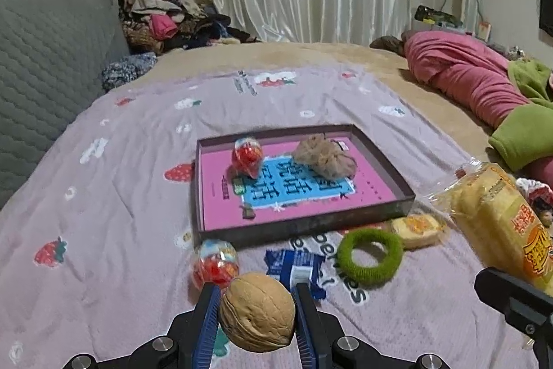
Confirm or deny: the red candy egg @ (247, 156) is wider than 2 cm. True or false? true
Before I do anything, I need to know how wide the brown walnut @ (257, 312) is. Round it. Around 3 cm, I'd say.
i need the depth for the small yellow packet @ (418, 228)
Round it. I'd estimate 31 cm.
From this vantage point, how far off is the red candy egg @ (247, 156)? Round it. Looks like 41 cm.
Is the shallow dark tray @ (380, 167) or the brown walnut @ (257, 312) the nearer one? I'd say the brown walnut.
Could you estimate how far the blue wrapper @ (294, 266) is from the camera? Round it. 29 cm.
